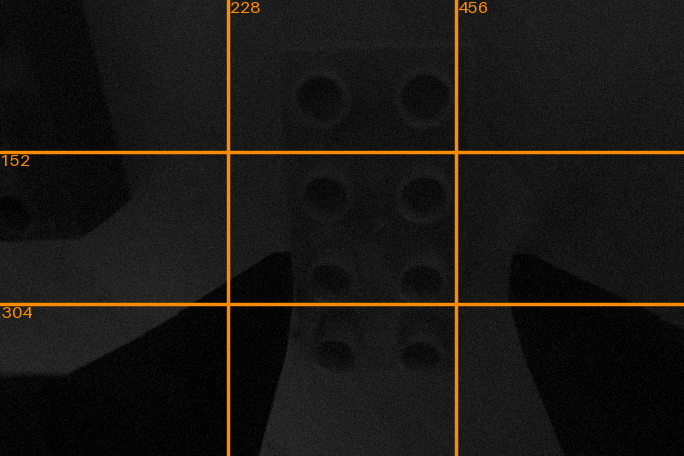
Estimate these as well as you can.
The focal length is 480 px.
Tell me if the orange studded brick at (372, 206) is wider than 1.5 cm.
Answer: Yes
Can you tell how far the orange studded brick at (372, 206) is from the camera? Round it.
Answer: Roughly 9 cm
